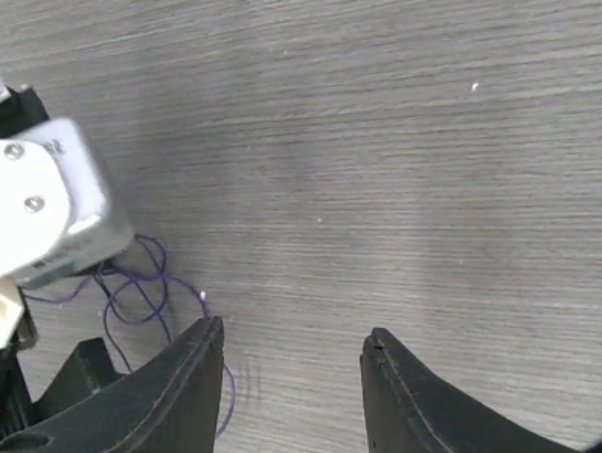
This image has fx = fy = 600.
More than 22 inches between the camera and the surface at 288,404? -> no
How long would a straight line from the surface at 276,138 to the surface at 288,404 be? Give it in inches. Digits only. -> 5.3
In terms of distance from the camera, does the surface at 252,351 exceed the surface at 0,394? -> yes
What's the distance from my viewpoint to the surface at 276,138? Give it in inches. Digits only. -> 11.7
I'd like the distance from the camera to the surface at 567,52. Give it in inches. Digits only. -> 9.2
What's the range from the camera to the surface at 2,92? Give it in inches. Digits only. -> 7.1
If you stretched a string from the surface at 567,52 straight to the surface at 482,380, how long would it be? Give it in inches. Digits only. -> 5.4
